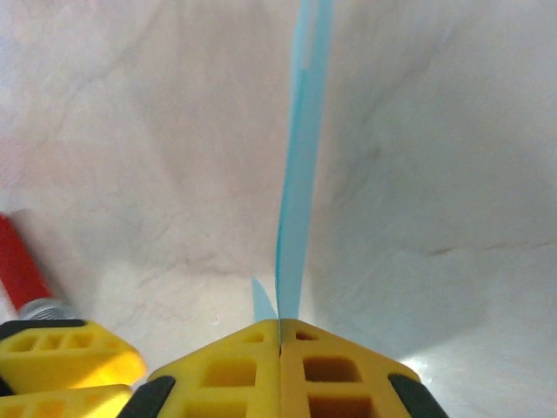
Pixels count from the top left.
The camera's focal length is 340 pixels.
The camera sees point (430, 120) at a depth of 15.0 cm.
The camera sees point (423, 303) at a depth of 15.9 cm.
The camera sees point (293, 333) at a depth of 8.1 cm.
The camera sees point (216, 161) at a depth of 22.9 cm.
The camera sees point (550, 300) at a depth of 13.1 cm.
The camera sees point (193, 283) at a depth of 25.4 cm.
The depth of point (265, 241) is 21.0 cm.
Taking depth into account, point (293, 333) and point (550, 300) are 11.4 cm apart.
